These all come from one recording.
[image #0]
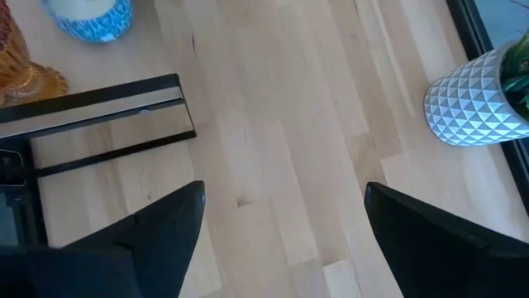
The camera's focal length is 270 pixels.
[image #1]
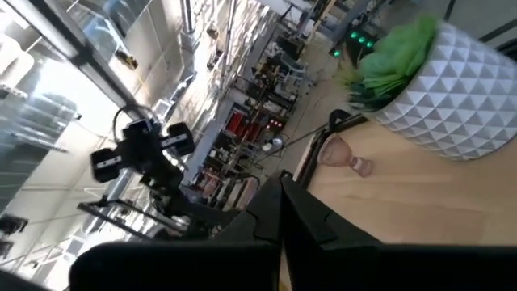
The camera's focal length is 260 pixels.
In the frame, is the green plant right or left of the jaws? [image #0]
Right.
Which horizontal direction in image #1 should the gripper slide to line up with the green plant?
Right.
